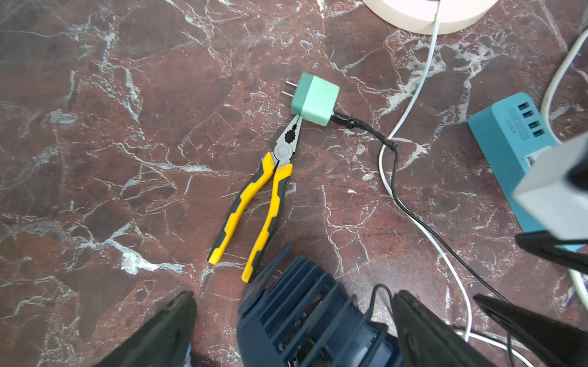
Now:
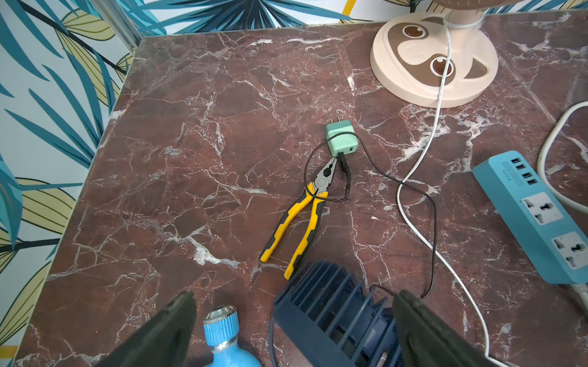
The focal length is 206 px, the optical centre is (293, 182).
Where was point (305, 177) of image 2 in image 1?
[261, 144]
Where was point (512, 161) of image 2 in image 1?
[519, 108]
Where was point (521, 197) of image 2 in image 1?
[524, 154]
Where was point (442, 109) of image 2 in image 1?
[438, 36]
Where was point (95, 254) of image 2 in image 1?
out of view
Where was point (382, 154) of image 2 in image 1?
[361, 105]
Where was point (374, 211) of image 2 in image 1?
[351, 183]
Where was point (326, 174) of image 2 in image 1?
[289, 140]
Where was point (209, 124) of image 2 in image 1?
[113, 71]
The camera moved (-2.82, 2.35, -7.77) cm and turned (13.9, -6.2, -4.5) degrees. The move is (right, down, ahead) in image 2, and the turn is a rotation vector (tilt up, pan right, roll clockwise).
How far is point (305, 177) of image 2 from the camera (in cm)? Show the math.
Match in image 1: (261, 144)
Lens distortion: small
Corrected for the turn = (261, 144) rotated by (-13.9, 6.2, 4.5) degrees = (285, 193)
Disparity in x = 285 - 305 = -20 px
Pixels from centre = 285 - 293 = -8 px
Depth = (focal length * move right - pixels from centre * move ahead) / disparity = (206 * (-2.82) - (-8) * (-7.77)) / (-20) = (-580.92 - 62.16) / (-20) = -643.08 / (-20) = 32.2 cm
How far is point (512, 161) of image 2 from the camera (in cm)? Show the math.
Match in image 1: (519, 108)
Lens distortion: small
Corrected for the turn = (519, 108) rotated by (-13.9, 6.2, 4.5) degrees = (565, 175)
Disparity in x = 565 - 512 = 53 px
Pixels from centre = 565 - 293 = 272 px
Depth = (focal length * move right - pixels from centre * move ahead) / disparity = (206 * (-2.82) - 272 * (-7.77)) / 53 = (-580.92 - (-2113.44)) / 53 = 1532.52 / 53 = 28.9 cm
